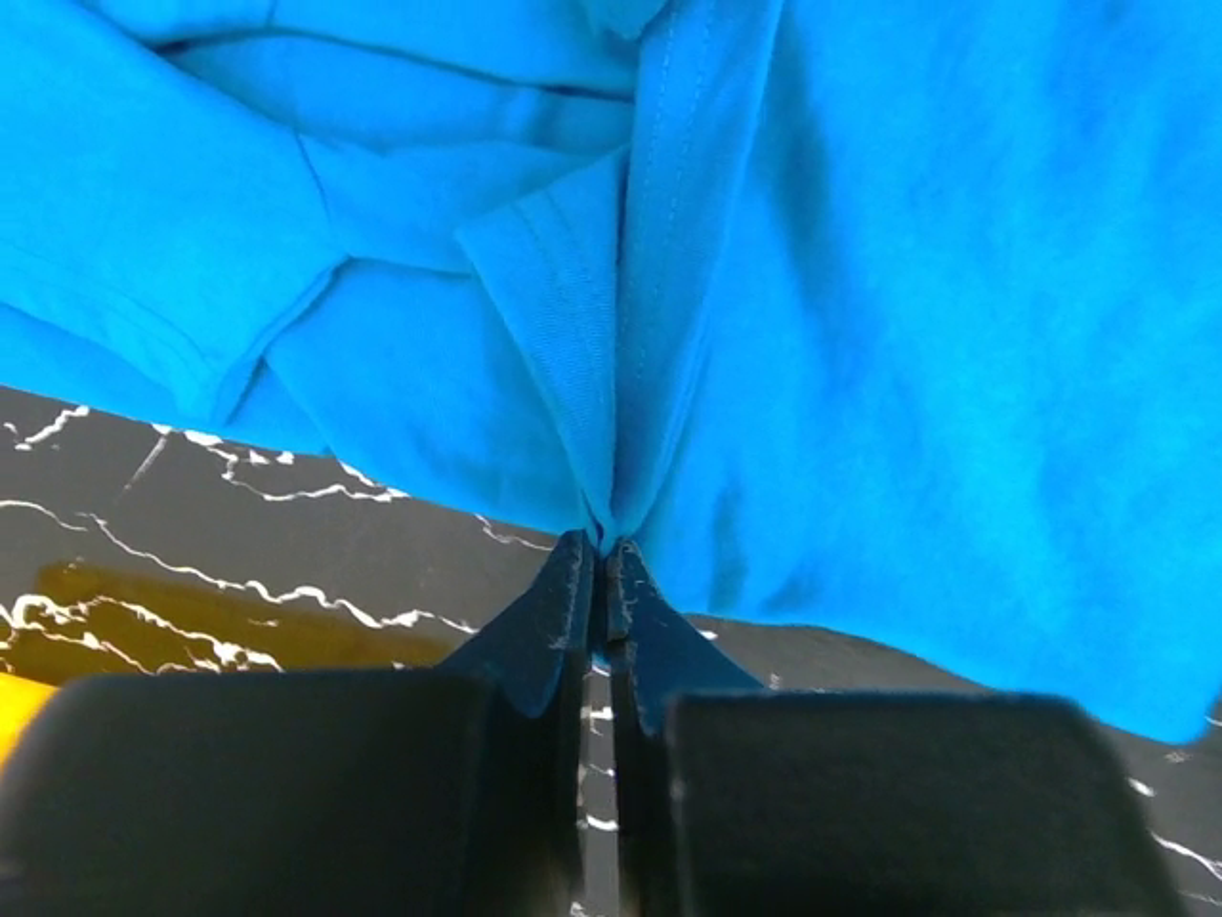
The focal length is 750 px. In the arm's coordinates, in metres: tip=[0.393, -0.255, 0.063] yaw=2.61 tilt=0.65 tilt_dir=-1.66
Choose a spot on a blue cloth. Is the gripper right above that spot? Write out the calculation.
Blue cloth: pixel (631, 383)
Where the gripper would land: (604, 562)
Gap right in the picture ~ 0.001 m
Gap up in the picture ~ 0.034 m
Picture right, in the arm's axes = (cos(yaw), sin(yaw)) = (cos(2.61), sin(2.61)) = (-0.862, 0.507)
Picture up, in the arm's axes = (-sin(yaw), cos(yaw)) = (-0.507, -0.862)
Move = gap right * picture right + gap up * picture up = 0.001 * (-0.862, 0.507) + 0.034 * (-0.507, -0.862) = (-0.018, -0.029) m
Target = tip + move = (0.393, -0.255) + (-0.018, -0.029) = (0.375, -0.284) m
Distance to move = sqrt((-0.018)**2 + (-0.029)**2) = 0.034 m
Lined up (within 0.02 m)? 0.034 >= 0.02, so no
